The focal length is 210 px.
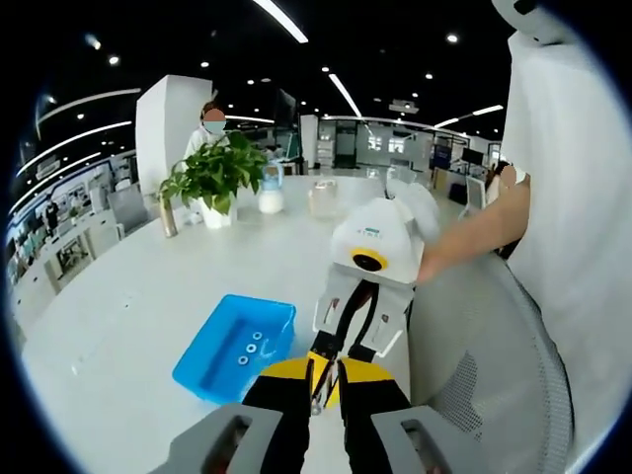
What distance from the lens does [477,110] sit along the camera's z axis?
289.3cm

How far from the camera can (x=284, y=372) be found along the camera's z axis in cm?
8.5

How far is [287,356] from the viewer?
10.84 inches

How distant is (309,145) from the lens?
5.252 meters

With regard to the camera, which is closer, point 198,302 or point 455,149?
point 198,302

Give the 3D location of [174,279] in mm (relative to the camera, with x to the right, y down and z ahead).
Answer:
(-384, 57, 413)

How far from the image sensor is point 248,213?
81.8 cm

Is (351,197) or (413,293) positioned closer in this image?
(413,293)

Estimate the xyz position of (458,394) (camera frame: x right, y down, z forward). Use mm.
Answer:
(163, 172, 180)

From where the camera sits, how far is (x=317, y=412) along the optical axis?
201 millimetres

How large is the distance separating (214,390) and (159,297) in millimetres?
289

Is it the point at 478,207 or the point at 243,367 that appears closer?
the point at 243,367

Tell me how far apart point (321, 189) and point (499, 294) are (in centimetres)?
58.0

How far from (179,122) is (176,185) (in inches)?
103.00

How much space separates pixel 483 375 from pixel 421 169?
5956mm

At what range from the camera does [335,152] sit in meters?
5.340

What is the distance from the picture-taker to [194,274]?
1.443 feet

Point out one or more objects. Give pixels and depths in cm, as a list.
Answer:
- container (212, 366): 23.8 cm
